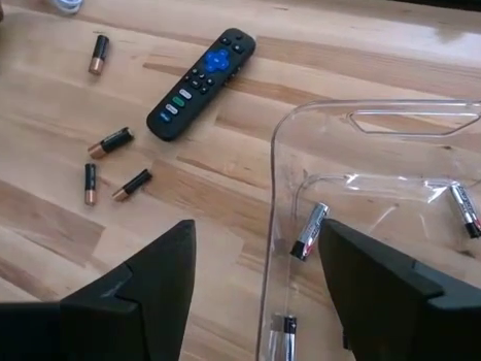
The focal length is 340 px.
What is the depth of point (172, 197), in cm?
33.0
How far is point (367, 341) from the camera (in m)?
0.080
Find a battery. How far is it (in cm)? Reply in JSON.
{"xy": [303, 247], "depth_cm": 27.8}
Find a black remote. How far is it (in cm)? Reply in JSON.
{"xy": [218, 65], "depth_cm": 34.0}
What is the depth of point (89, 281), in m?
0.321
